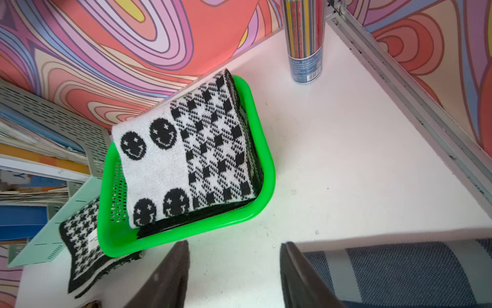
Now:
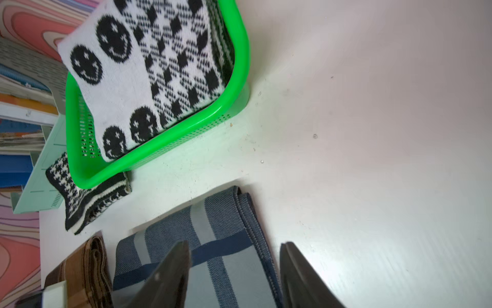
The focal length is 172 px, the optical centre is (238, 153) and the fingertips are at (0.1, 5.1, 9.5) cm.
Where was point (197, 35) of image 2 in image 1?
[236, 153]
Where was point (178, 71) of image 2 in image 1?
[217, 173]
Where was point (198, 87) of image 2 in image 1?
[232, 189]
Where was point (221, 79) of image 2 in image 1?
[253, 190]
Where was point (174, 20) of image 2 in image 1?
[217, 136]
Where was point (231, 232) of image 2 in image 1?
out of view
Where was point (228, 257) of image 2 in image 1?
out of view
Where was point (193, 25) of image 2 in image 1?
[233, 145]
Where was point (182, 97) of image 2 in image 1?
[217, 191]
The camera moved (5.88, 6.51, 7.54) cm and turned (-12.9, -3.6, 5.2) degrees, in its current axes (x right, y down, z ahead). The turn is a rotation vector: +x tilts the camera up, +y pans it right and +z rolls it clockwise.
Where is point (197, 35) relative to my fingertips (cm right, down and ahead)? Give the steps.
In image 1: (236, 153)
Lens distortion: small, but non-square pixels can throw off triangulation
Depth by eye ≈ 20.2 cm
Right of the camera ≈ -4.8 cm
Down from the camera ≈ -13.0 cm
From the fingertips = (right, down, depth) - fingertips = (-4.8, -13.0, 20.2) - (0.1, 5.1, 9.5) = (-4.9, -18.1, 10.7) cm
Between the fingers? no
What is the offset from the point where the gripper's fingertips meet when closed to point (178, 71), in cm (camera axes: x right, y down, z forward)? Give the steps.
In image 1: (217, 173)
Lens distortion: small, but non-square pixels can throw off triangulation
Depth by eye ≈ 22.3 cm
Right of the camera ≈ -7.7 cm
Down from the camera ≈ -9.9 cm
From the fingertips = (right, down, depth) - fingertips = (-7.7, -9.9, 22.3) - (0.1, 5.1, 9.5) = (-7.8, -15.0, 12.8) cm
Between the fingers? no
